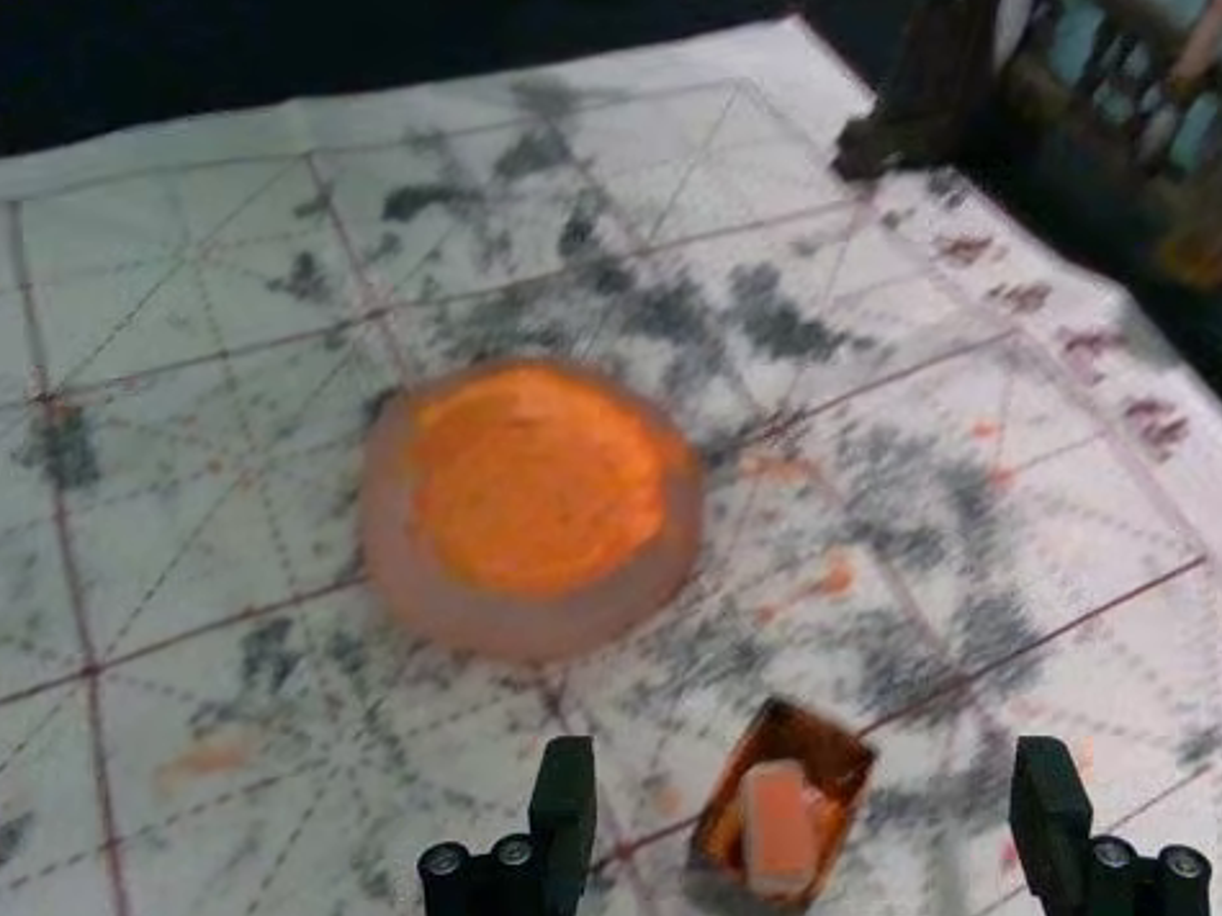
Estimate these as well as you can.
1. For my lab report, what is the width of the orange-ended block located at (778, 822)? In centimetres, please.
1.2
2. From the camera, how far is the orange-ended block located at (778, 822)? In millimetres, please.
178
